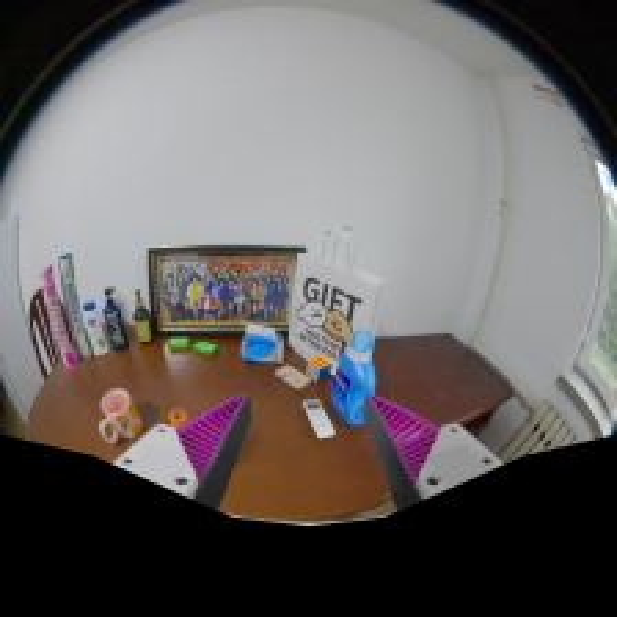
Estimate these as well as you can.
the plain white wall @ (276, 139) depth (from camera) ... 76 centimetres
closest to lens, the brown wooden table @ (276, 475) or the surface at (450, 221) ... the brown wooden table @ (276, 475)
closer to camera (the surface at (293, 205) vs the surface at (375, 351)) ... the surface at (293, 205)
